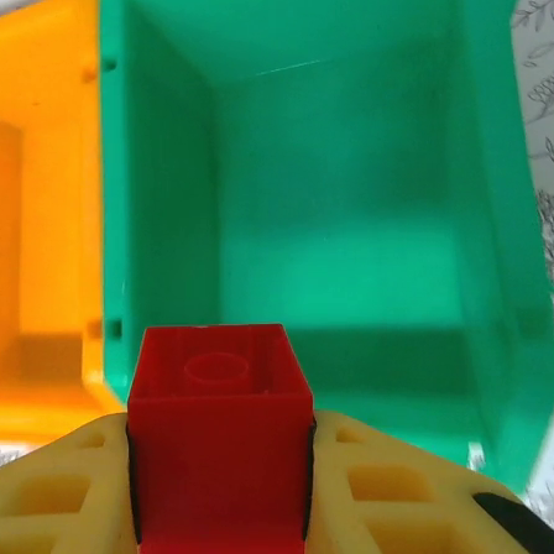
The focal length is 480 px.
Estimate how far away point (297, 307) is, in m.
0.207
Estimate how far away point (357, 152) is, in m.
0.203
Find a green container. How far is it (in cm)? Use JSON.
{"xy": [317, 176], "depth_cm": 20.8}
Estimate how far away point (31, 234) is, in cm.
26.5
